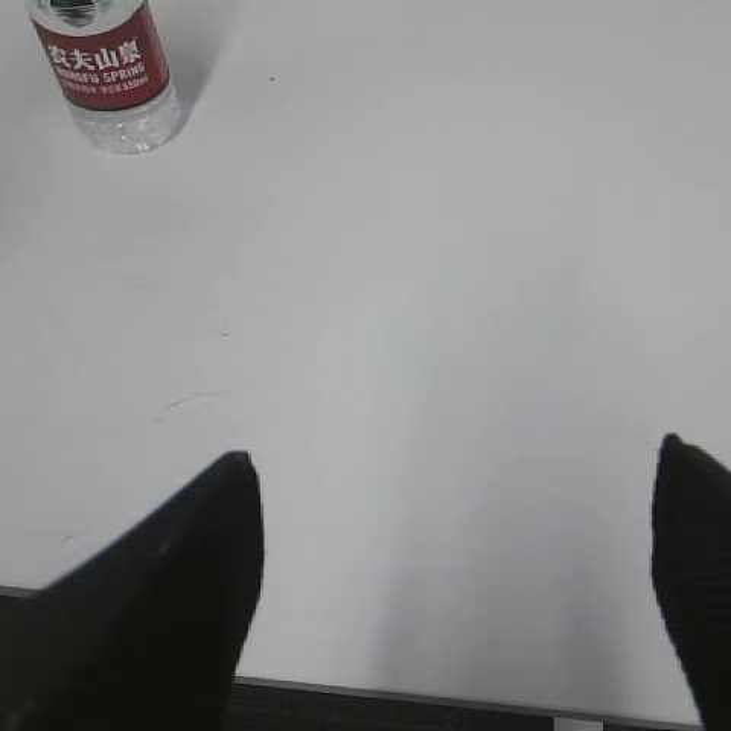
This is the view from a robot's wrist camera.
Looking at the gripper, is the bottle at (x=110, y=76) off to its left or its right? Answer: left
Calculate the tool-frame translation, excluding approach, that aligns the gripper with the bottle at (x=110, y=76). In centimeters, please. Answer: left 18.3 cm / up 3.3 cm
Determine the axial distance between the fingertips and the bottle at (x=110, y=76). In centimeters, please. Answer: 33.7 cm
